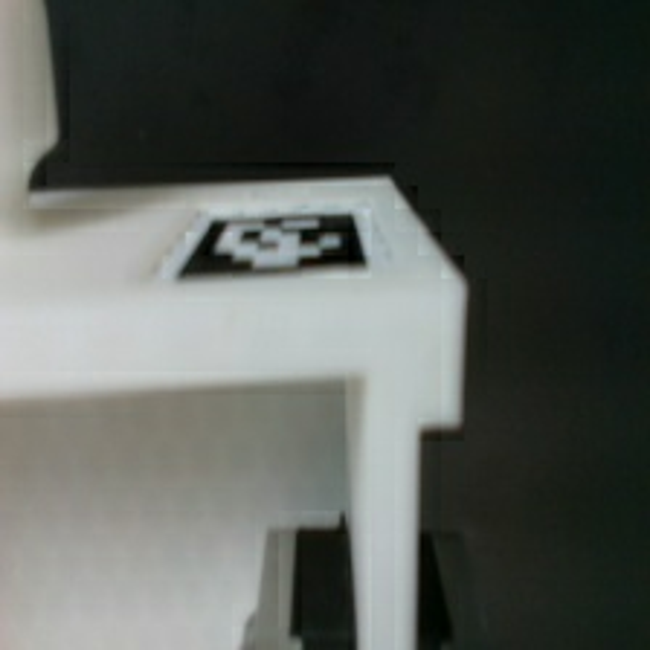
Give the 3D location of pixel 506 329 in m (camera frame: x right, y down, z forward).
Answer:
(0.052, 0.002, 0.135)

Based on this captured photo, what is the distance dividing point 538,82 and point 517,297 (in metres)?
0.034

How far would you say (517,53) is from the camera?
0.389ft

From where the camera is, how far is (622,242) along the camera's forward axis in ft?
0.426

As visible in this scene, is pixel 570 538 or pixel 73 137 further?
pixel 570 538

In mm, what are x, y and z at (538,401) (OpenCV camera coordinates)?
(64, 14, 140)

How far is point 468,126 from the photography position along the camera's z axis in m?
0.122

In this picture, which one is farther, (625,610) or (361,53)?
(625,610)

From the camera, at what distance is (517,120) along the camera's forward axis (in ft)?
0.400

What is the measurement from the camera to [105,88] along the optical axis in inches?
4.64

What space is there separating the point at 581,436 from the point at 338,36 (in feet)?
0.331

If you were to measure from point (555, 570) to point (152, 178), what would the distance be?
14.4 cm

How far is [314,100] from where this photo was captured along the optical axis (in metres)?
0.120

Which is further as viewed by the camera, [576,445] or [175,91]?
[576,445]

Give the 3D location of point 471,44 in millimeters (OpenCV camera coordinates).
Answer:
(36, -40, 118)

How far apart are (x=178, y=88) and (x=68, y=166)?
3.2cm

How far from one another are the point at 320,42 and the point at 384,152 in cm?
2.3

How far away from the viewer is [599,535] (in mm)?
151

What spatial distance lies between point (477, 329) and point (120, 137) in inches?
4.06

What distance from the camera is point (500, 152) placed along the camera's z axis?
0.406 ft

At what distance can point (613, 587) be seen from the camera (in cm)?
15.6
